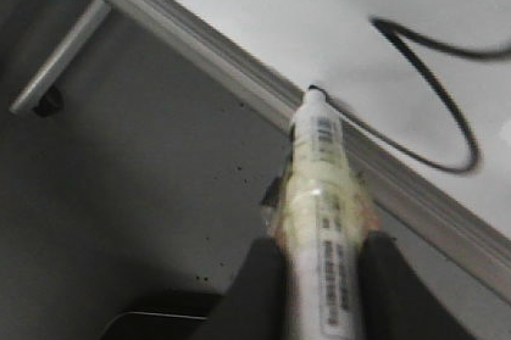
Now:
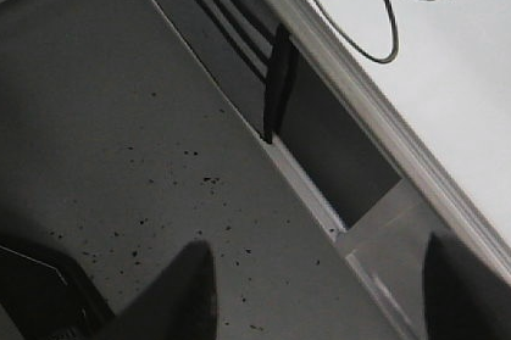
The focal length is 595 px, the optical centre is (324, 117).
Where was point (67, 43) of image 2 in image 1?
[142, 82]
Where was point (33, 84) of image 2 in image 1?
[127, 135]
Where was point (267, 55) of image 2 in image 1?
hidden
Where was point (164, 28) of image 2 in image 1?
hidden
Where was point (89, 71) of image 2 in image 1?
[173, 103]
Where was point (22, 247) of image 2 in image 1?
[173, 305]
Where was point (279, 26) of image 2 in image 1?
hidden
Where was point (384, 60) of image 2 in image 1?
[457, 162]
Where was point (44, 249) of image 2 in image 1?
[195, 296]
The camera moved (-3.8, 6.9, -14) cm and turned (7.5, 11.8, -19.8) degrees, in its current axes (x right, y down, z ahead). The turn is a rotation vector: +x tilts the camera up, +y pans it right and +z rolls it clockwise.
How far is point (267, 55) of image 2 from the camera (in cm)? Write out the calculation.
In image 1: hidden, so can't triangulate
Estimated depth ≈ 49.9 cm
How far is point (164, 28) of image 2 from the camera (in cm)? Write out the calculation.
In image 1: hidden, so can't triangulate
Estimated depth ≈ 120.0 cm
